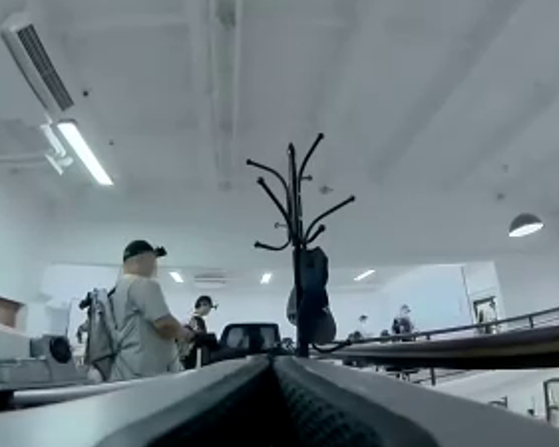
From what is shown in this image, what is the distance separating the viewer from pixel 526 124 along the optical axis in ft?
12.36

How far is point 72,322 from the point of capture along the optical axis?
4.12 m

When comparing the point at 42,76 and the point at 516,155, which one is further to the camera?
the point at 516,155

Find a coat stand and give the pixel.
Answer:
[307, 233]

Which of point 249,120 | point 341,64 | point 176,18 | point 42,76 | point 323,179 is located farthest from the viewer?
point 323,179

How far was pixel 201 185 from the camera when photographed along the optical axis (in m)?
4.90

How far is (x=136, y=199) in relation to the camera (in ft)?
15.29

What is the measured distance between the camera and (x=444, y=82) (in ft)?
10.85

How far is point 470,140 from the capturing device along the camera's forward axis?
4238 mm

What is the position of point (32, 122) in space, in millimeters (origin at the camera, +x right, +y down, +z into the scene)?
(-2418, -985, 2341)

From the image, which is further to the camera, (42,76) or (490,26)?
(490,26)

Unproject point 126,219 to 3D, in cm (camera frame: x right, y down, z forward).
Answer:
(-250.3, -5.3, 457.8)

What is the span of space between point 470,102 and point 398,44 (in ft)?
4.95

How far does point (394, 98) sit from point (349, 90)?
71.0cm

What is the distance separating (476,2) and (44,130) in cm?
456.9

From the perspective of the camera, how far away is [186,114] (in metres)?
3.48

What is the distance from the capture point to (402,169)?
4926 millimetres

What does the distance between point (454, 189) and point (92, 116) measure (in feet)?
20.47
